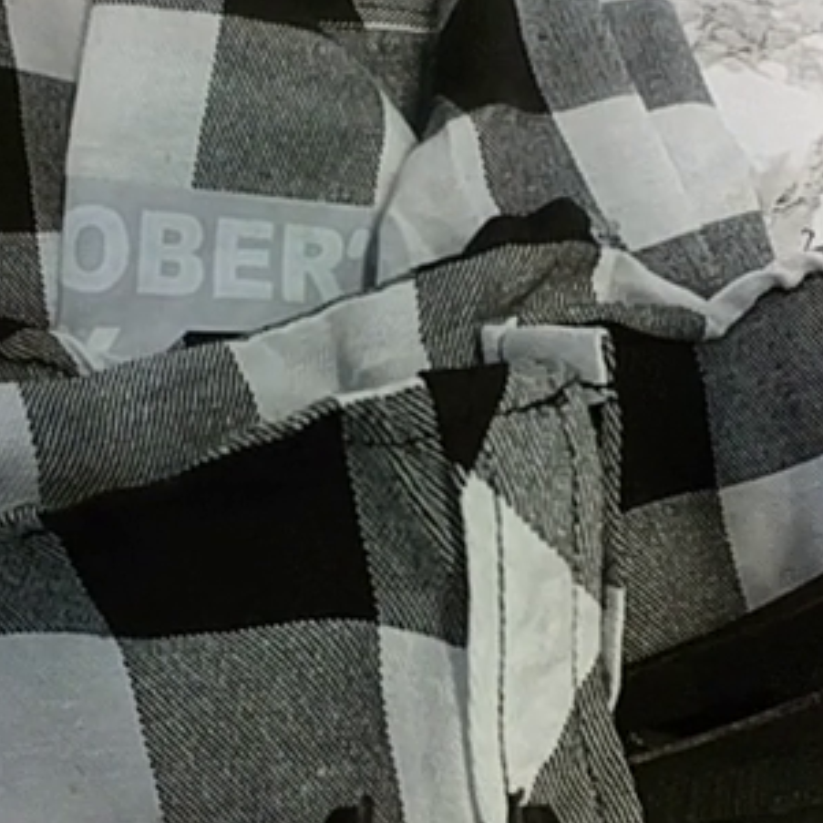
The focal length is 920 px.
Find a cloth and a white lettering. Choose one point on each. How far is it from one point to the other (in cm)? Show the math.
Cloth: at (239, 236), depth ≈ 17.5 cm
White lettering: at (173, 272), depth ≈ 16.9 cm
Offset in the image plane ≈ 1.4 cm
Depth offset = 17.5 − 16.9 = 0.6 cm
Straight-line distance = √(offset in the image plane² + depth offset²) = √(1.4² + 0.6²) = 1.5 cm
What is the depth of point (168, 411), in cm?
14.2
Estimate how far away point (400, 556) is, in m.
0.128
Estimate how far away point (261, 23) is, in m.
0.166
